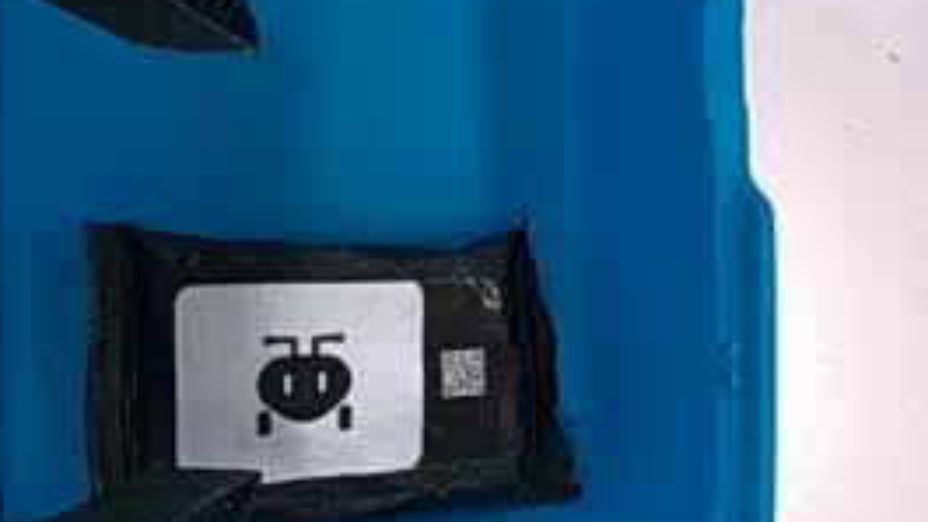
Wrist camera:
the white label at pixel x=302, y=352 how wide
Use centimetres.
6.7

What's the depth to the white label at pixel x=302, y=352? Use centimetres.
21.9

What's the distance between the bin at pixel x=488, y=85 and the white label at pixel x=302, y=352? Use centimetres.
10.9

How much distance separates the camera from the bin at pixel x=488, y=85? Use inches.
10.3

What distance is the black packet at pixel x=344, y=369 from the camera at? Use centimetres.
22.3

